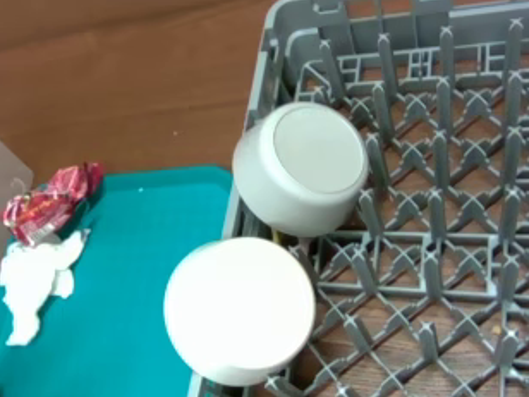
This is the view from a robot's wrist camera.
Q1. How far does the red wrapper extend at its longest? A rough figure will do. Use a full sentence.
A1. The object referred to as the red wrapper is roughly 125 millimetres long.

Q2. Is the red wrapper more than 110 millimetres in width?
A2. no

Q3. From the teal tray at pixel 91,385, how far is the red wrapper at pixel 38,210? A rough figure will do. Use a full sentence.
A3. The teal tray at pixel 91,385 and the red wrapper at pixel 38,210 sit about 217 millimetres from each other.

